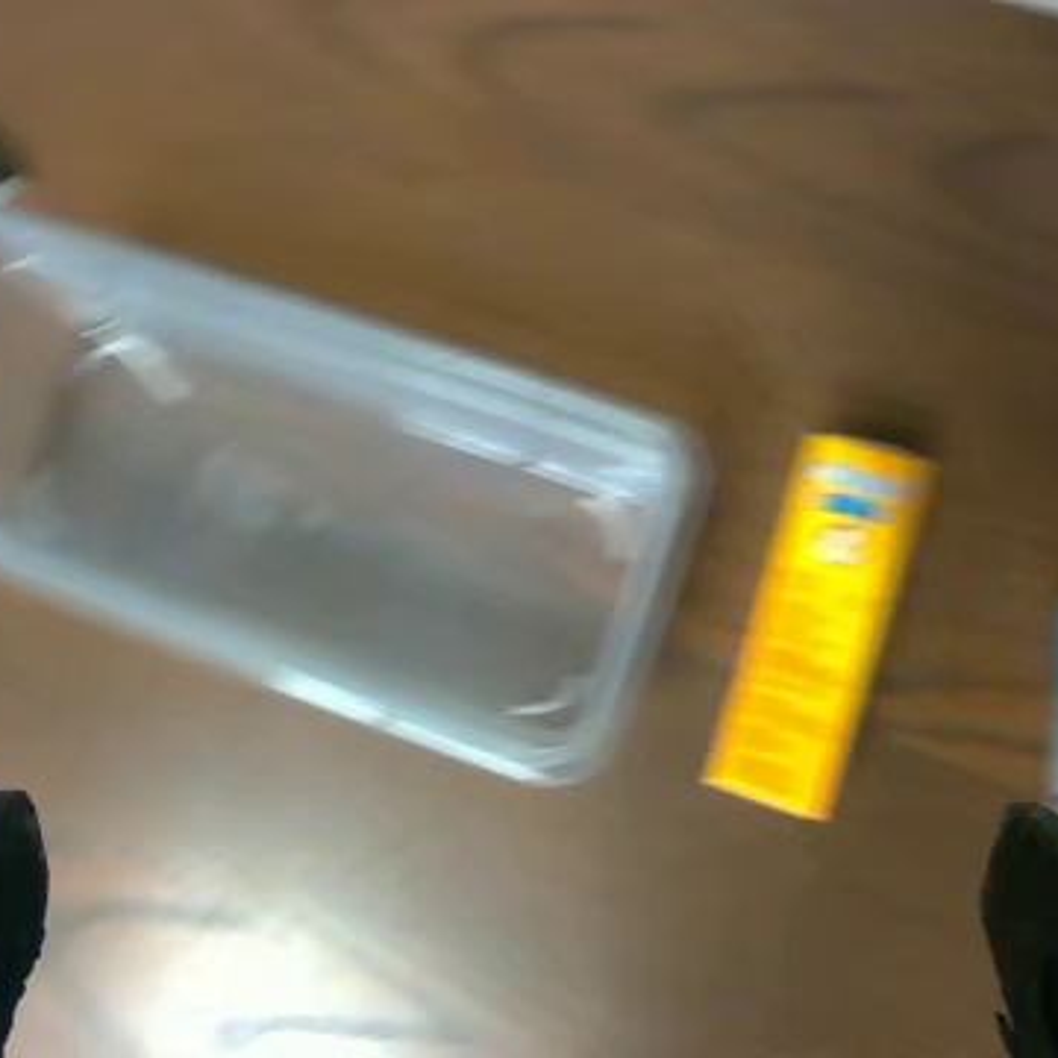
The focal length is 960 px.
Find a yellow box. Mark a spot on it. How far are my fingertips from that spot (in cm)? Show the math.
Where the fingertips would meet: at (509, 875), depth ≈ 9.5 cm
Yellow box: at (856, 480), depth ≈ 36.4 cm
Ahead = object depth − fingertip depth = 36.4 − 9.5 = 26.9 cm
Right of the fingertips ≈ 13.2 cm
Down from the fingertips ≈ -5.2 cm
Straight-line distance = √(ahead² + right² + down²) = √(26.9² + 13.2² + (-5.2)²) = 30.4 cm
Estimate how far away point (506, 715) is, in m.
0.419
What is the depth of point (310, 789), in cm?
42.2
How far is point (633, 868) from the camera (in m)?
0.402
